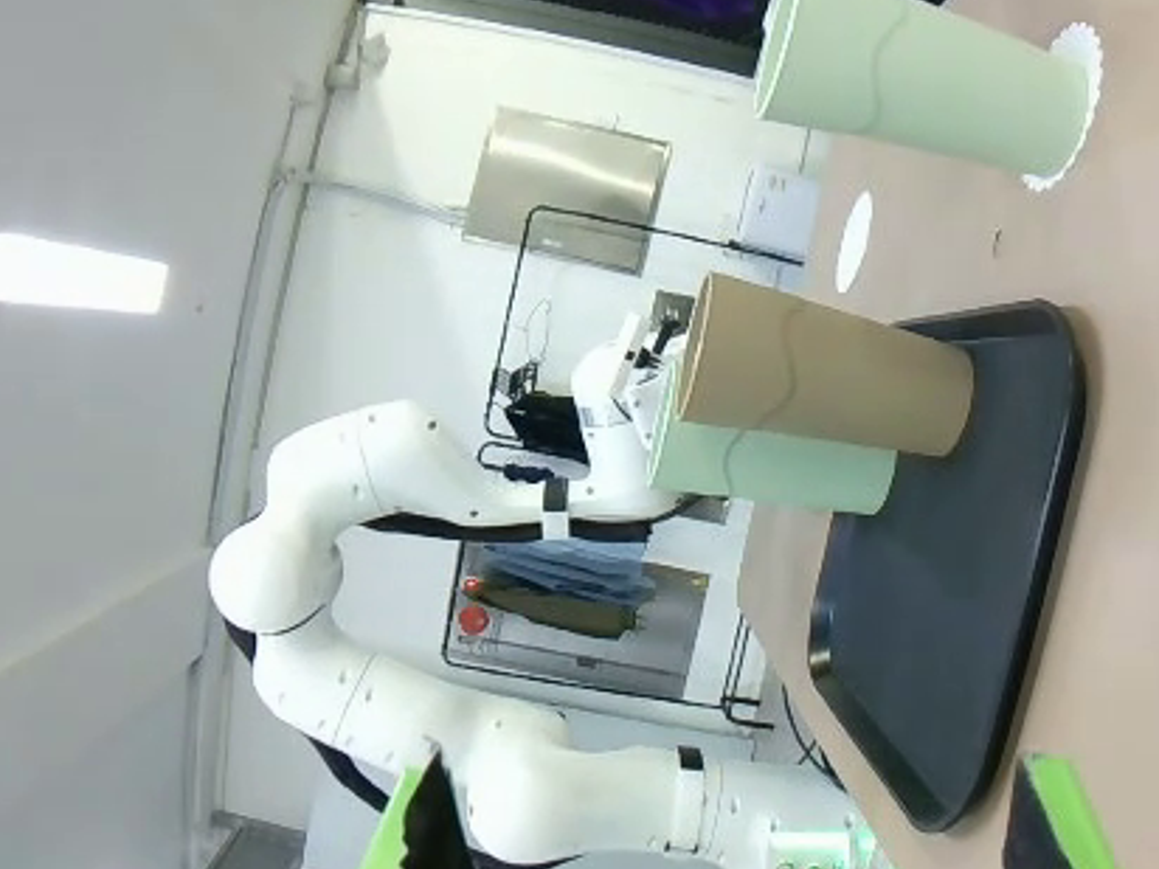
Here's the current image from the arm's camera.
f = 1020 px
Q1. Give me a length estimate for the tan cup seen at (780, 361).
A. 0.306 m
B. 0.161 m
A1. B.

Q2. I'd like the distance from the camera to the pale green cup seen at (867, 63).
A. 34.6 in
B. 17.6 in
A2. B.

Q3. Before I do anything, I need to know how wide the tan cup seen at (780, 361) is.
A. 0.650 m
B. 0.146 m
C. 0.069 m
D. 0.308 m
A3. C.

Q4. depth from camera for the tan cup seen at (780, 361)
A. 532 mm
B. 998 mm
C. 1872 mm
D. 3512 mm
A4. A.

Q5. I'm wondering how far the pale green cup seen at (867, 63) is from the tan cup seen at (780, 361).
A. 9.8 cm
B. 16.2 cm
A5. B.

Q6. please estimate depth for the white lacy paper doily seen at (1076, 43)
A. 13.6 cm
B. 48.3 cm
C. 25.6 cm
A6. B.

